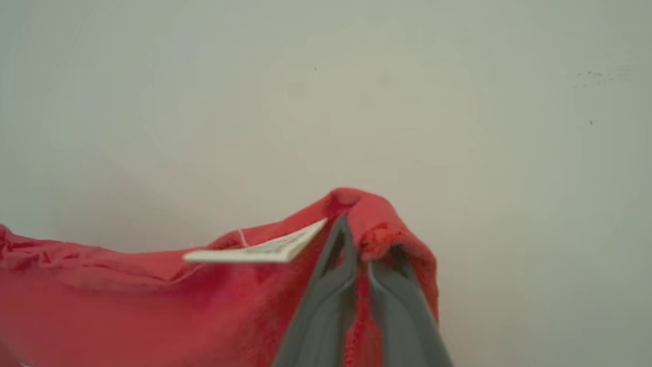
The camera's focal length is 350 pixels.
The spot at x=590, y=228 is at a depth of 19.3 centimetres.
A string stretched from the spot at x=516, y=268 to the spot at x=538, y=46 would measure 16.5 centimetres.
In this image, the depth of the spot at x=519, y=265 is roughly 22.0 centimetres.
